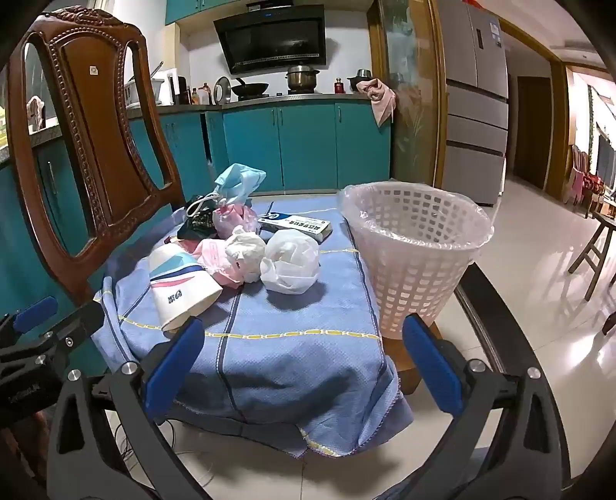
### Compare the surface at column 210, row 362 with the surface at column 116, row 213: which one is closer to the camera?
the surface at column 210, row 362

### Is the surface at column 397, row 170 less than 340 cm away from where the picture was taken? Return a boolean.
true

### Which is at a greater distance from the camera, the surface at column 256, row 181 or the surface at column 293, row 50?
the surface at column 293, row 50

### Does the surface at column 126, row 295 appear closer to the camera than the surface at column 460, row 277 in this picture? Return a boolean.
true

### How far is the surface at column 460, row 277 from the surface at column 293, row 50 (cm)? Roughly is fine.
214 cm

